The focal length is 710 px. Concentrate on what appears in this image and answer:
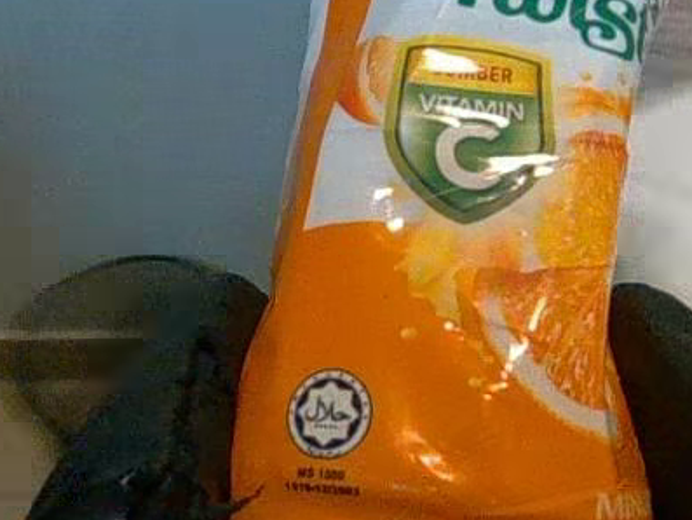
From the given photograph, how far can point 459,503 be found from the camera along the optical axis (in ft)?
0.212

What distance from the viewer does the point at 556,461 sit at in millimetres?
67

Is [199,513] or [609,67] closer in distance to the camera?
[199,513]

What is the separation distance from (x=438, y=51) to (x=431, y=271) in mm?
27

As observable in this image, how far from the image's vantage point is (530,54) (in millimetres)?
82

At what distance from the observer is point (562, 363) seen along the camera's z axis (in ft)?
0.234

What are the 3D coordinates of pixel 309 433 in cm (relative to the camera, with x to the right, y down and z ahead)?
(-0.3, 1.7, 6.9)

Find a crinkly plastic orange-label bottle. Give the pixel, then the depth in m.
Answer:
(461,238), 0.075 m

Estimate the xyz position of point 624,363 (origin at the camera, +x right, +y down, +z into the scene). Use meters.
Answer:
(0.033, 0.012, 0.082)

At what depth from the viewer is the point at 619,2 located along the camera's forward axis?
0.087 m

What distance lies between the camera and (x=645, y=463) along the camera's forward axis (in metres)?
0.073

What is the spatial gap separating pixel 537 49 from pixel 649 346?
0.036 metres

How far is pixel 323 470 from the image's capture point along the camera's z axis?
0.067m

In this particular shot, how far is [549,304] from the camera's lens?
7.3 centimetres

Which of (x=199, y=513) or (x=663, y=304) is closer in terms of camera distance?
(x=199, y=513)

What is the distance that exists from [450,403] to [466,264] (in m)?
0.015
